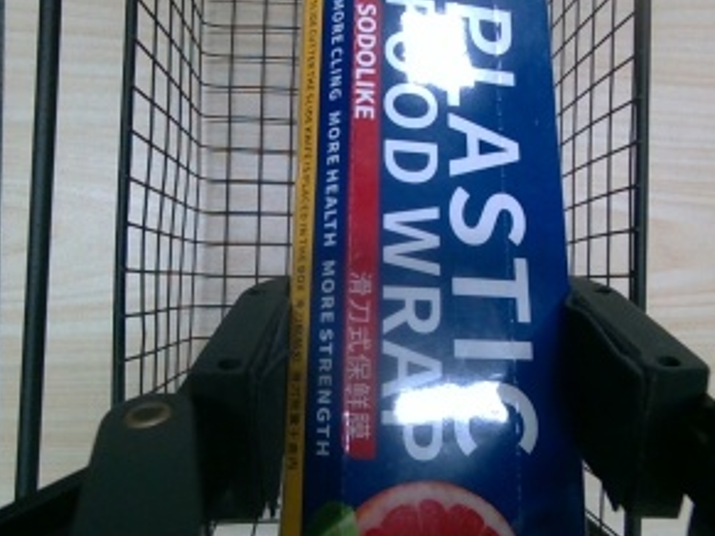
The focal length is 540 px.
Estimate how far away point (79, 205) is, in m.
0.222
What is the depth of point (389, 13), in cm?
10.2
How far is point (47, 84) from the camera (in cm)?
10.3
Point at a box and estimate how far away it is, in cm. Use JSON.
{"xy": [433, 490], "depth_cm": 8.0}
